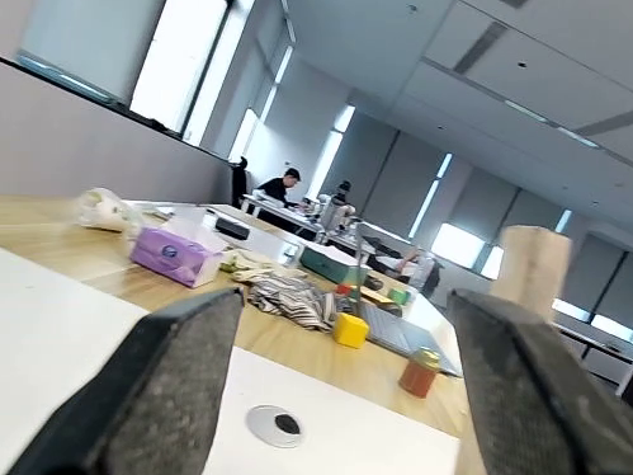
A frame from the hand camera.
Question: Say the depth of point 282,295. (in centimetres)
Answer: 74 centimetres

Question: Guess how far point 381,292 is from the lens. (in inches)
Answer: 53 inches

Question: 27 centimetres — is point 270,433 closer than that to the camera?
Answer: no

